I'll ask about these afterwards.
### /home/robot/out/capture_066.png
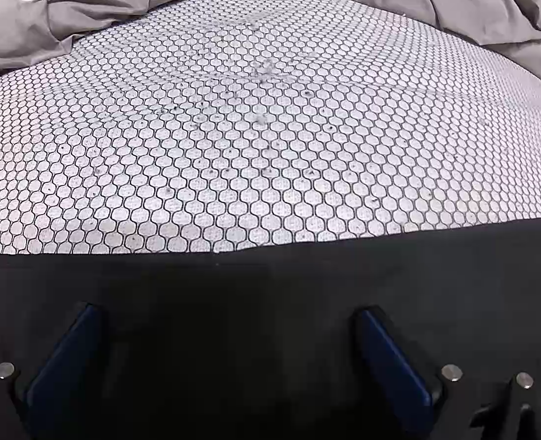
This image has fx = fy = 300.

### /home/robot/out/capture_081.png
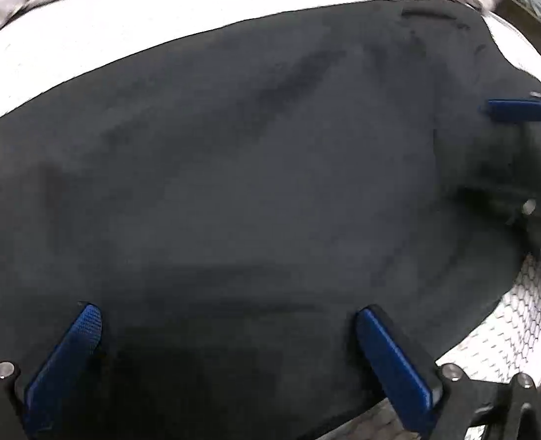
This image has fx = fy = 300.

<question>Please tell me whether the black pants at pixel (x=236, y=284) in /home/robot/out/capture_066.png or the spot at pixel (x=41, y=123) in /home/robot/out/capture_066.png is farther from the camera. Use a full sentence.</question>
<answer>Checking the black pants at pixel (x=236, y=284) in /home/robot/out/capture_066.png against the spot at pixel (x=41, y=123) in /home/robot/out/capture_066.png, the farther from the camera turns out to be the spot at pixel (x=41, y=123) in /home/robot/out/capture_066.png.</answer>
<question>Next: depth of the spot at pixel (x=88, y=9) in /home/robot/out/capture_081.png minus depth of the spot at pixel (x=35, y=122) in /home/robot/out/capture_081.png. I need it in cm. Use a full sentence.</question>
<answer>The depth of the spot at pixel (x=88, y=9) in /home/robot/out/capture_081.png minus the depth of the spot at pixel (x=35, y=122) in /home/robot/out/capture_081.png comes out to 17.3 cm.</answer>
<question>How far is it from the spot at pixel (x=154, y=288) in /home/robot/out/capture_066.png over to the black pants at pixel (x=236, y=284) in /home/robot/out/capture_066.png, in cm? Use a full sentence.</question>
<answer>The vector from the spot at pixel (x=154, y=288) in /home/robot/out/capture_066.png to the black pants at pixel (x=236, y=284) in /home/robot/out/capture_066.png has a length of 3.6 cm.</answer>
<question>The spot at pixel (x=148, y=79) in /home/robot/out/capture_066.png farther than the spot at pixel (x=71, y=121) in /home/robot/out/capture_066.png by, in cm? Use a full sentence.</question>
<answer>Seen from the camera, the spot at pixel (x=148, y=79) in /home/robot/out/capture_066.png lies further off than the spot at pixel (x=71, y=121) in /home/robot/out/capture_066.png by about 3.2 cm.</answer>
